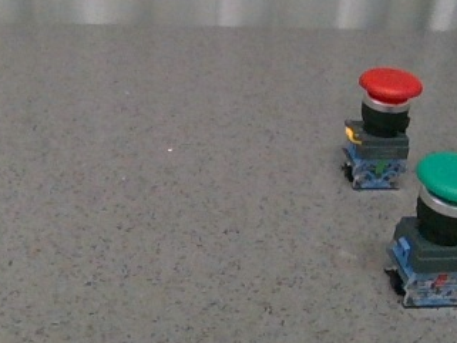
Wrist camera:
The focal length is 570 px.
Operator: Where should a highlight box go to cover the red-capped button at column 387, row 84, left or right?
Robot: right
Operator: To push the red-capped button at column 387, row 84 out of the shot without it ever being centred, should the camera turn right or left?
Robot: left
